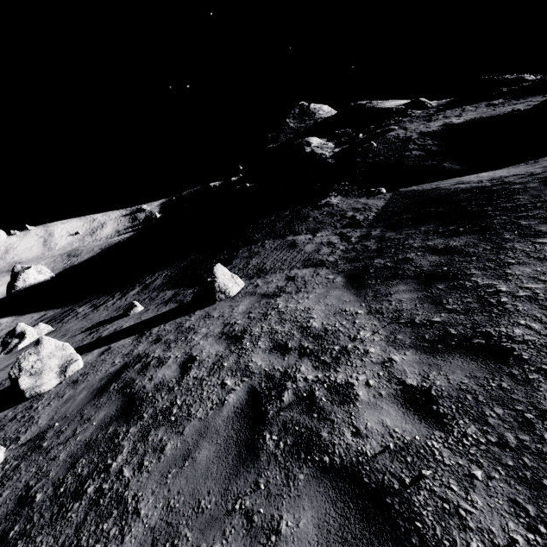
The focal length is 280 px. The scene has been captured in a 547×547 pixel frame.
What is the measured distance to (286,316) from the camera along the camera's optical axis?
19.5 feet

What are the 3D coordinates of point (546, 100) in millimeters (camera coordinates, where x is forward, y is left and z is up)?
(16912, -16681, 10554)

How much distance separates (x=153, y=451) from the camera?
3.50 m

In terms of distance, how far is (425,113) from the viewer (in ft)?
95.6

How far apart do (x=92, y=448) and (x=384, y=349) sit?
445 centimetres

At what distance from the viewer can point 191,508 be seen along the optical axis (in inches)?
104

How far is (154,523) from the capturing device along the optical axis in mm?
2644

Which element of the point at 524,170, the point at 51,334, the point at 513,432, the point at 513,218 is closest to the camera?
the point at 513,432

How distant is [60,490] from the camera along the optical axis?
11.3ft

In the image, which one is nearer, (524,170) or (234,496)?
(234,496)

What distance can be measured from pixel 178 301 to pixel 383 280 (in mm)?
7991

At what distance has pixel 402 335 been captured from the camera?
4040mm

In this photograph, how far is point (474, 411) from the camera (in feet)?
8.53

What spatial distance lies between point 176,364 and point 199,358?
0.53 metres

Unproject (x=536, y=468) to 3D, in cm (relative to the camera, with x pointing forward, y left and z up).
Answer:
(204, -194, -144)

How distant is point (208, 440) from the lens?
335 cm

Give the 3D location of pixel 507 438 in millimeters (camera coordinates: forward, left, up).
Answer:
(2290, -1940, -1369)

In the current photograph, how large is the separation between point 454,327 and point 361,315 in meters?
1.51

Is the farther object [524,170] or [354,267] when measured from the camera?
[524,170]

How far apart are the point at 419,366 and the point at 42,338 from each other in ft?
30.9

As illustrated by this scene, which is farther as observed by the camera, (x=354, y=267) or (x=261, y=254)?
(x=261, y=254)

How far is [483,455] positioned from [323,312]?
11.3 ft

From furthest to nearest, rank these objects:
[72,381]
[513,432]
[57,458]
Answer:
1. [72,381]
2. [57,458]
3. [513,432]
